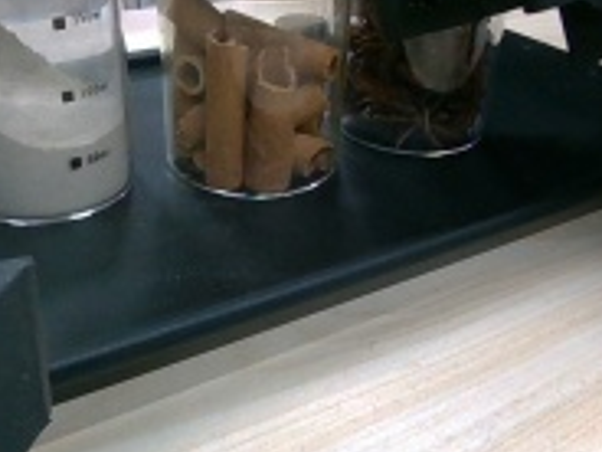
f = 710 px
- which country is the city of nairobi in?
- kenya
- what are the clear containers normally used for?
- they're used for storing dry goods while keeping the contents visible.
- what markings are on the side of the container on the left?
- small black squares with measurement labels
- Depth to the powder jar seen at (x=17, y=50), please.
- Approx. 213 mm.
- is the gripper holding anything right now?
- no, it doesn't look like it's holding anything.
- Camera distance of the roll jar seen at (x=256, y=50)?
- Approx. 243 mm.
